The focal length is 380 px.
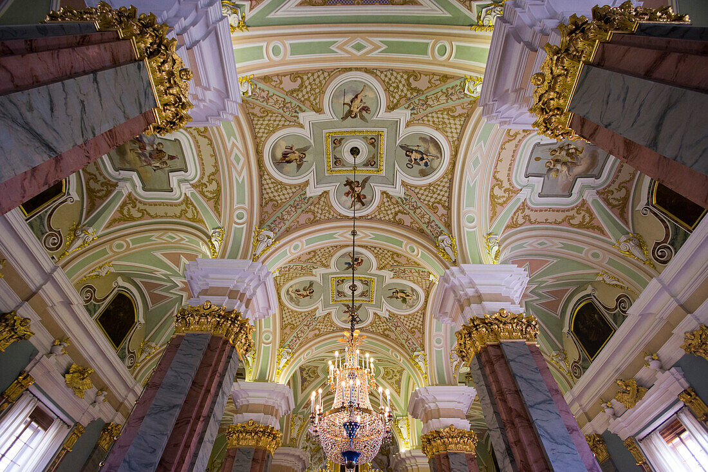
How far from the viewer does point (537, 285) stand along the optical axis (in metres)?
10.1

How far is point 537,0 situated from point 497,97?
1072 mm

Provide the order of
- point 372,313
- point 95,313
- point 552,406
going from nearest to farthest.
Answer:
point 552,406, point 95,313, point 372,313

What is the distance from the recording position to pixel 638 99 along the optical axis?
2.62m

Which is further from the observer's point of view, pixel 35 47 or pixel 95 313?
pixel 95 313

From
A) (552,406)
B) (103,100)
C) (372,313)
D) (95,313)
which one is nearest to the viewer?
(103,100)

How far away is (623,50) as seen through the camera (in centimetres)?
285

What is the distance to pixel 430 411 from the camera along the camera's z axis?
977 cm

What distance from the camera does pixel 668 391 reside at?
22.4 feet

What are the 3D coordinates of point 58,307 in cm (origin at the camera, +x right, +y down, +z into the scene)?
(-584, 141, 761)

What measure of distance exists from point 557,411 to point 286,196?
627 centimetres

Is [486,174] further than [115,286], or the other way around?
[115,286]

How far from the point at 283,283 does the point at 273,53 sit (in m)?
6.08

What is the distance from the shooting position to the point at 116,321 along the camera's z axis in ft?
31.8

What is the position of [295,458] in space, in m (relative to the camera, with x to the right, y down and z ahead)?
(-2.02, 7.65, 13.20)

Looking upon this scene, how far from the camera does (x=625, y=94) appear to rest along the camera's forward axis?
273 cm

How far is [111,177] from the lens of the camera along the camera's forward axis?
7766 millimetres

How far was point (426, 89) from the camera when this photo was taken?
7.30 metres

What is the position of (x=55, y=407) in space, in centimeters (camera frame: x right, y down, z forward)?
(-587, 338, 756)

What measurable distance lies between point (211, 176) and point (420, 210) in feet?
14.8

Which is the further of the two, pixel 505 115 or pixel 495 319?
pixel 495 319

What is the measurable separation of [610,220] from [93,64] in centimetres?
889

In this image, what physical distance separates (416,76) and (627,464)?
8846mm
